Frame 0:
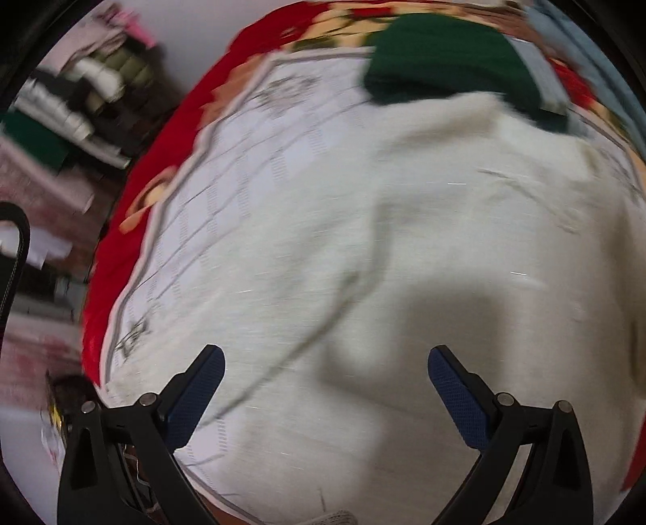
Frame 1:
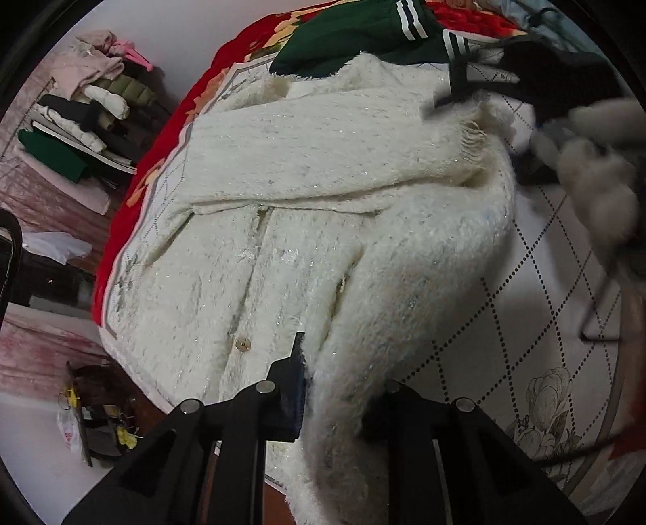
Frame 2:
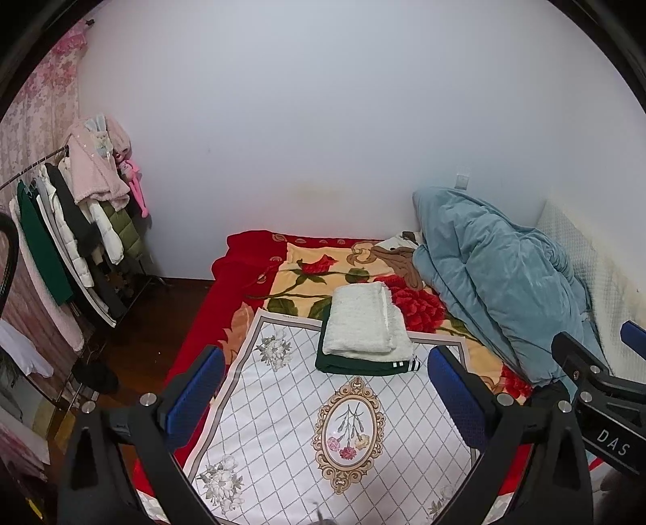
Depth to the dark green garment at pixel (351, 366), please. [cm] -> 71.3 cm
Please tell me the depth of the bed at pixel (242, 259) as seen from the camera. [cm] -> 116.2 cm
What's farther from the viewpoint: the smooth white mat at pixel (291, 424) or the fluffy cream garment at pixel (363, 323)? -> the fluffy cream garment
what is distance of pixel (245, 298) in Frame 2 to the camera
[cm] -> 97.5 cm
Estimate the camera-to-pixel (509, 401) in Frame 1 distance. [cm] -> 12.3 cm
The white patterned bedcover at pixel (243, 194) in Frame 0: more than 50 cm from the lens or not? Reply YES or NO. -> NO
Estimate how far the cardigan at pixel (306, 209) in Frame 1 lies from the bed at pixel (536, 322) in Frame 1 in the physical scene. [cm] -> 21.9 cm
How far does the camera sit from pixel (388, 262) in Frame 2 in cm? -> 116.2 cm
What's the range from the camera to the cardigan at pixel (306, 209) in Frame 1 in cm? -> 22.5 cm
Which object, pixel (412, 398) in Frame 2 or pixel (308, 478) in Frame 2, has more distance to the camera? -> pixel (412, 398) in Frame 2
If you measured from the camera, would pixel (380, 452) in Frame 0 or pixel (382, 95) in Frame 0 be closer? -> pixel (380, 452) in Frame 0
